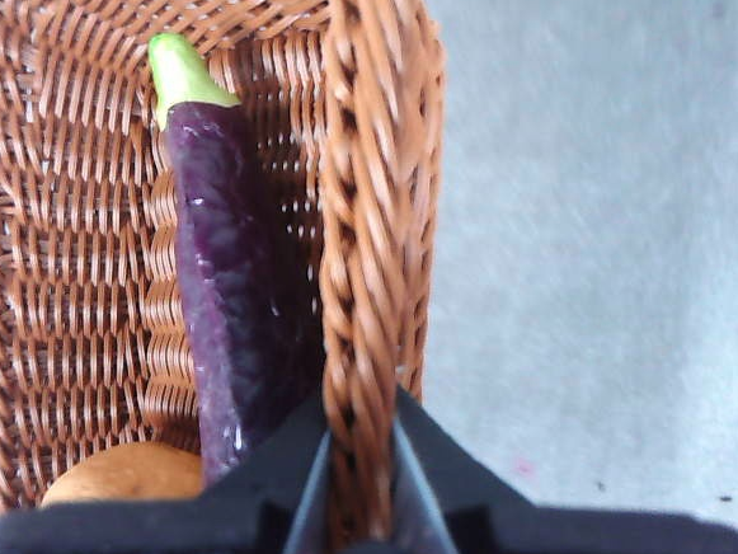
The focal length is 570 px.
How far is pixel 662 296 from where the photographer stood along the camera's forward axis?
286 mm

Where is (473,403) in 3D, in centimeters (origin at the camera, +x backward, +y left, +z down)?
(-31.3, -5.7, 6.9)

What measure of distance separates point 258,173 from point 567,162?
198 mm

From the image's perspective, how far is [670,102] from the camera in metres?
0.301

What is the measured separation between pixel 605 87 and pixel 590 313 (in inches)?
4.93

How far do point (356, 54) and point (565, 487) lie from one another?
0.830ft

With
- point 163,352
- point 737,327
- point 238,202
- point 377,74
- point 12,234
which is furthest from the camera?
point 737,327

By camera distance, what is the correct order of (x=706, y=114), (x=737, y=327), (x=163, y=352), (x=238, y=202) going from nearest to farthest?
(x=238, y=202), (x=163, y=352), (x=737, y=327), (x=706, y=114)

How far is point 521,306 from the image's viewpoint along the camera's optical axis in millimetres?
312

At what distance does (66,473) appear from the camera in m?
0.197

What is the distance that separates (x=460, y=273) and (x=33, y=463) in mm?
224

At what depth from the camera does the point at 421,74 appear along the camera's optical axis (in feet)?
0.384

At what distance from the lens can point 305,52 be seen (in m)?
0.199

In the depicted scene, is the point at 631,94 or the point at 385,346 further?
the point at 631,94

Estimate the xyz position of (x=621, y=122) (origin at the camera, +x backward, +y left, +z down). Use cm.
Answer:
(-30.9, -13.5, -8.3)

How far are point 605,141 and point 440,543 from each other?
0.282 metres

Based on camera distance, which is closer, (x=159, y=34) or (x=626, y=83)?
(x=159, y=34)

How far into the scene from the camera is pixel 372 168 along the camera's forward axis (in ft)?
0.347

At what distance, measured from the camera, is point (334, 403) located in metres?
0.108

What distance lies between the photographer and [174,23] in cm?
21.0

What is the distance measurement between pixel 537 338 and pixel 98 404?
21.3 cm

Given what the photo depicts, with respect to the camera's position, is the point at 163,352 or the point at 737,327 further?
the point at 737,327

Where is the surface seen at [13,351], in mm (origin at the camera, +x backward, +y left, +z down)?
(-203, 126, 26)
